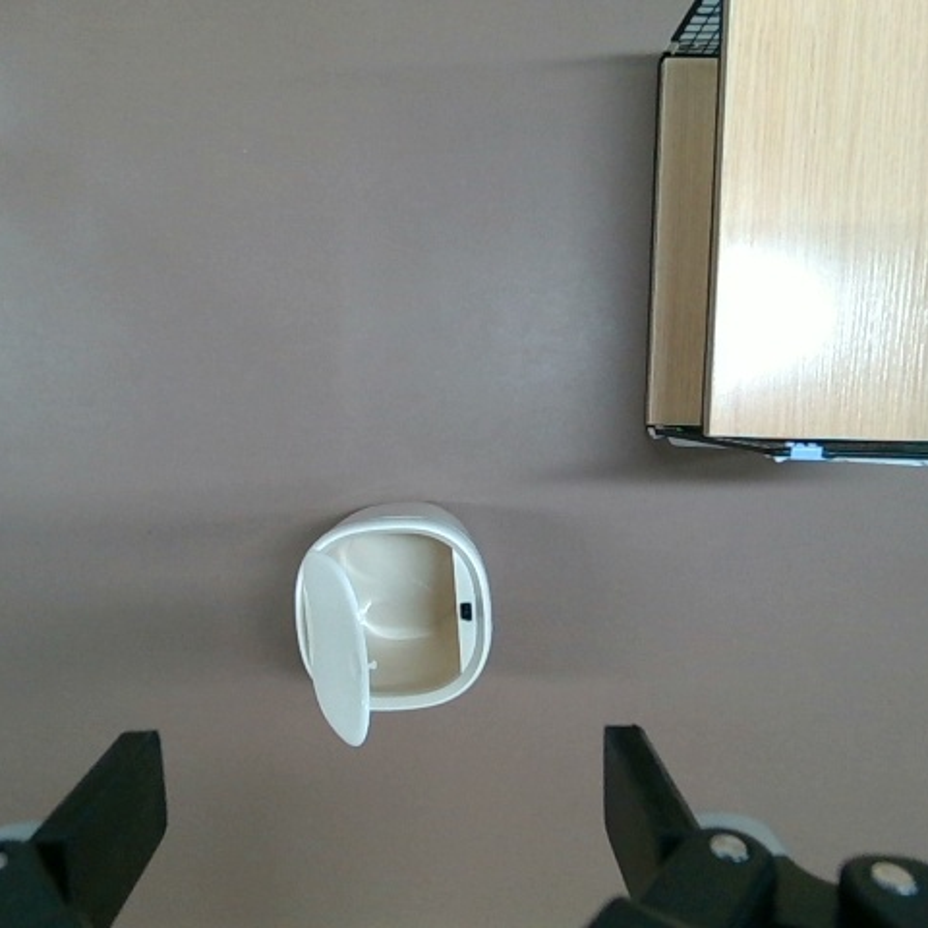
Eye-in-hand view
Side to side, the width of the trash can is about 141mm.
Of the wooden box and the trash can, the camera is closer to the wooden box.
